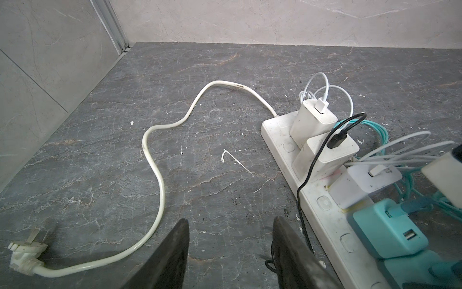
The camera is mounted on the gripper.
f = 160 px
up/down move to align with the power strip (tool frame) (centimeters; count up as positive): -9.8
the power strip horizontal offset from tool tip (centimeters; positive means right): 12.9
